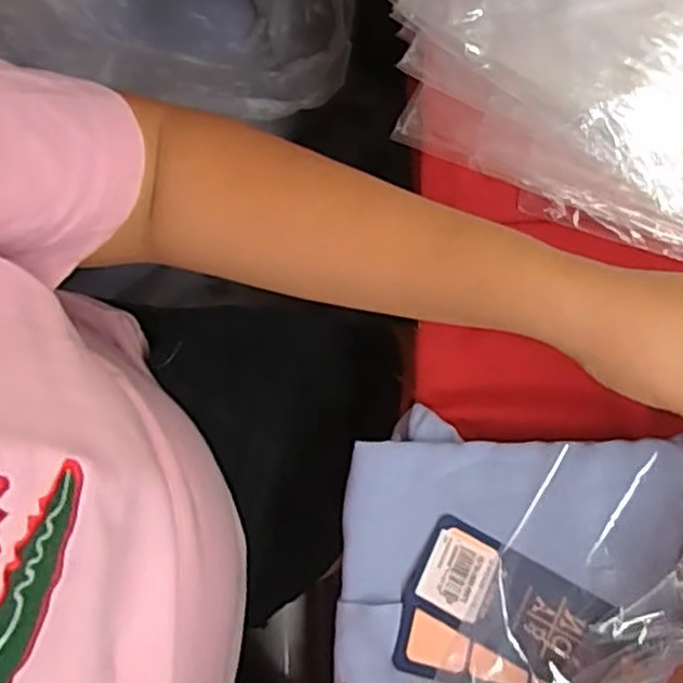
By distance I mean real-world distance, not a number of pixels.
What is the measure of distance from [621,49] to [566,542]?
0.30m

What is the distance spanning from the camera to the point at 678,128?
0.39 metres

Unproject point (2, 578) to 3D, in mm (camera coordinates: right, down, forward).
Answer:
(-101, 69, 255)

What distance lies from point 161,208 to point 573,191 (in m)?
0.24

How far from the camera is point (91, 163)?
1.040 ft

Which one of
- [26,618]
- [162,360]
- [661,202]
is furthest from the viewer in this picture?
[162,360]

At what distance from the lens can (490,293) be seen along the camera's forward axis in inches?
12.56

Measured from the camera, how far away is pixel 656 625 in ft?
1.10

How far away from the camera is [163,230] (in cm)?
37.0

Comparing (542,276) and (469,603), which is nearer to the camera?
(542,276)

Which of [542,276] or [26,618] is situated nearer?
[26,618]

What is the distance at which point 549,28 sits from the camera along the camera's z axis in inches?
16.59

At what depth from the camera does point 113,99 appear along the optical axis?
0.34 metres

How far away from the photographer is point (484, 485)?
1.220 feet

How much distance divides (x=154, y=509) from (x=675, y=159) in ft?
1.11

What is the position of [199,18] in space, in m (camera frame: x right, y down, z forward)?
(-0.152, -0.353, 0.736)

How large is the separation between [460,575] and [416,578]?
2.2 centimetres

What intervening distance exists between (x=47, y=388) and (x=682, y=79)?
389 millimetres

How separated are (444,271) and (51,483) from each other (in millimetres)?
174

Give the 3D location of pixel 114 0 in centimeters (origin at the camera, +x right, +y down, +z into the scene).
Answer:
(-20.9, -32.1, 64.2)

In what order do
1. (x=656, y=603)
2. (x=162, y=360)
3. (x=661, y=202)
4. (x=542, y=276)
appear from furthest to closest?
1. (x=162, y=360)
2. (x=661, y=202)
3. (x=656, y=603)
4. (x=542, y=276)

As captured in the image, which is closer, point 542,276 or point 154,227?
point 542,276

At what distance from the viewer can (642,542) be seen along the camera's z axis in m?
0.35
